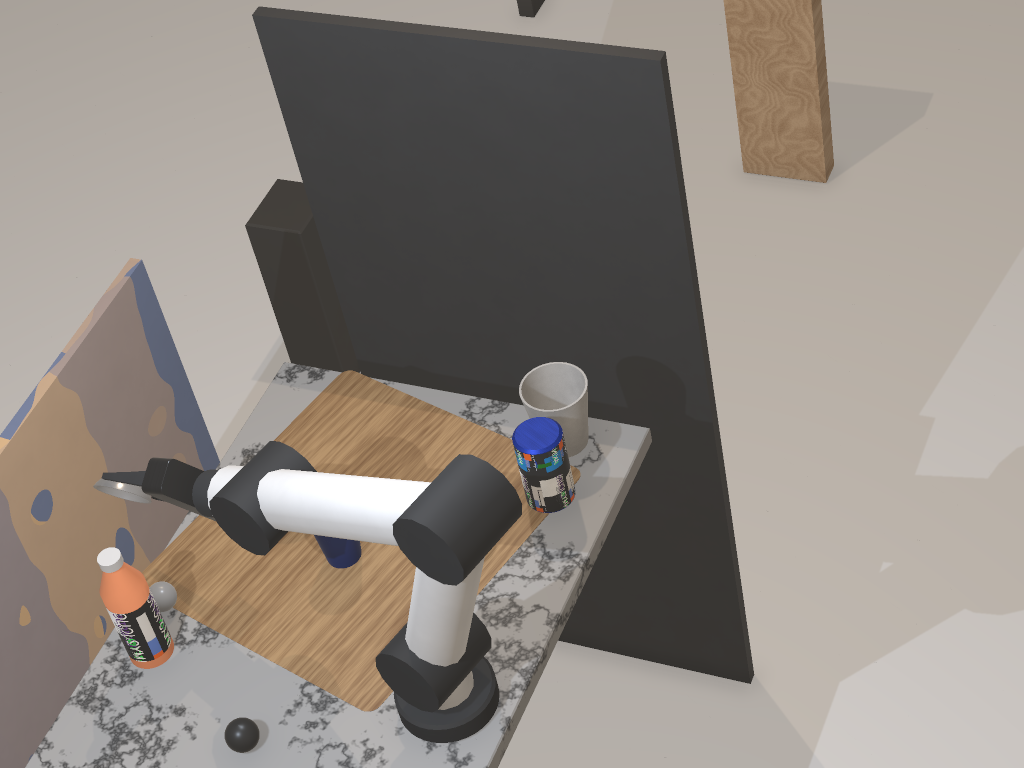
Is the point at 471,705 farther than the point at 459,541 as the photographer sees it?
Yes

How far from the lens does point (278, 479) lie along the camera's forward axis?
254.7cm

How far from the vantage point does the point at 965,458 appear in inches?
151.03

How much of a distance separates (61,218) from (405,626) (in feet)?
8.14

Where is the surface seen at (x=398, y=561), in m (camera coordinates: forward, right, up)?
(2.799, -0.148, -0.232)

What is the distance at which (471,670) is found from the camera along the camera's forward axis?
2553 mm

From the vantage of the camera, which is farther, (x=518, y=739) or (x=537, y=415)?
(x=518, y=739)

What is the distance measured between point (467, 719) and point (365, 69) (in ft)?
2.94

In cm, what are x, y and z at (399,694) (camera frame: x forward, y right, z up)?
(256.6, -13.5, -37.2)

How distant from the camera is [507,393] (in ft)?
10.70

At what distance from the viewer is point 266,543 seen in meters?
2.58

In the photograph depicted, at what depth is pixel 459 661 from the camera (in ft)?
8.27

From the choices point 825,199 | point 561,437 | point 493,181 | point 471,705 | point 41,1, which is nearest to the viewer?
point 471,705

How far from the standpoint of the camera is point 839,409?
3971 millimetres

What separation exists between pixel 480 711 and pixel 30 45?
319.0cm

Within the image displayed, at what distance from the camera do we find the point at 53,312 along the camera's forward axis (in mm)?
4544

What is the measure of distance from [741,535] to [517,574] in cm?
112.0
